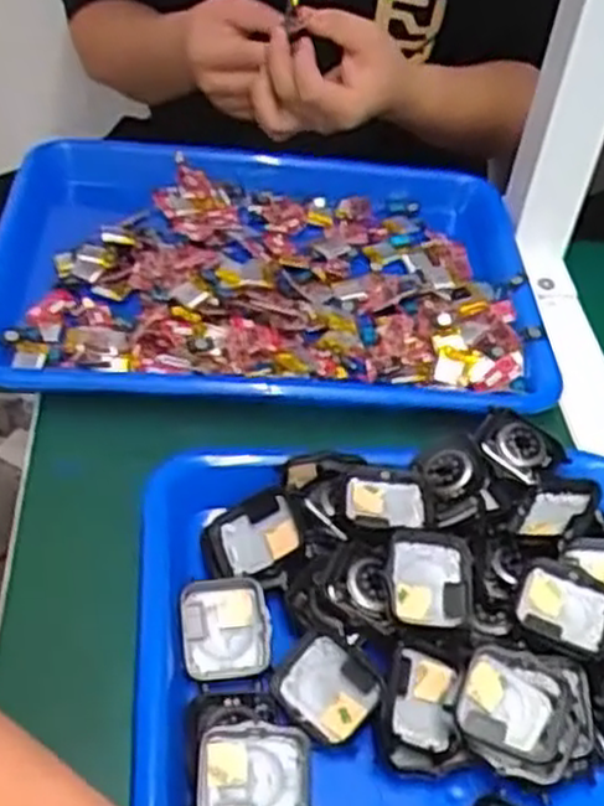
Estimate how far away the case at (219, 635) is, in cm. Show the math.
Edge pixels: (225, 578), (225, 680)
Actual size ≈ 4.5 cm
Size in the image = 680 - 578 = 102 px
Focal length ≈ 930 px
Depth = focal length × actual size / size in the image = 930 × 4.5 / 102 = 41.0 cm
